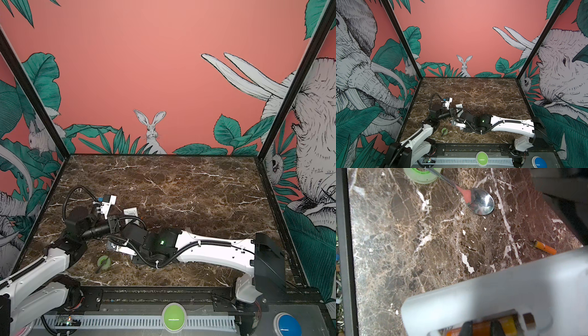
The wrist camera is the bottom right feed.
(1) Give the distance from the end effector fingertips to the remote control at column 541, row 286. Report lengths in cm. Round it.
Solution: 4
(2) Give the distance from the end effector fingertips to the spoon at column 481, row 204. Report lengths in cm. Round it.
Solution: 16
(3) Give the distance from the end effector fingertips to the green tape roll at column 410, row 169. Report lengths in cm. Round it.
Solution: 20
